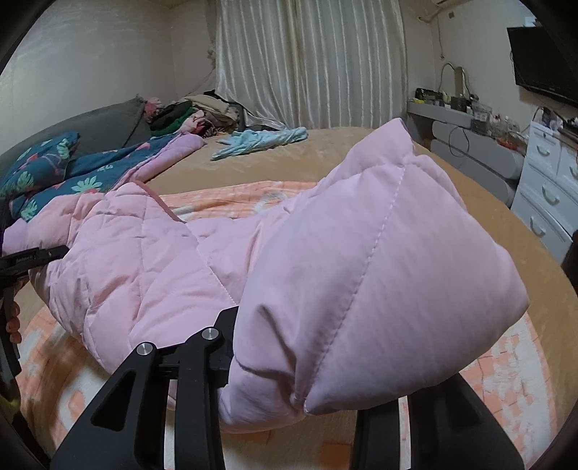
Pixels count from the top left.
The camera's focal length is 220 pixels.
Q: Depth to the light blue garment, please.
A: 0.998 meters
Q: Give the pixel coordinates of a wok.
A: not visible
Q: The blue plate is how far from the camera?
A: blue plate not visible
